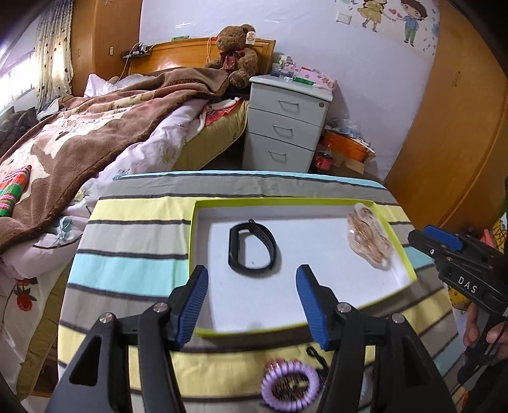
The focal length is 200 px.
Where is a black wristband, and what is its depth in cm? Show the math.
Pixel: (258, 230)
Edges: (228, 245), (276, 248)
Size in pixels = sqrt((276 - 228)^2 + (248 - 245)^2) = 48 px
True size ≈ 5.3 cm
Depth = focal length * true size / size in pixels = 200 * 5.3 / 48 = 22.1 cm
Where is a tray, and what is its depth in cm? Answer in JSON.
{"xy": [309, 228], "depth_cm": 26.2}
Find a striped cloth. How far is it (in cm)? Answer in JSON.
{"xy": [131, 258], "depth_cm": 19.7}
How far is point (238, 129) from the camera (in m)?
0.921
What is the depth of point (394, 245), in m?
0.232
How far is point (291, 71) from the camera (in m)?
0.891
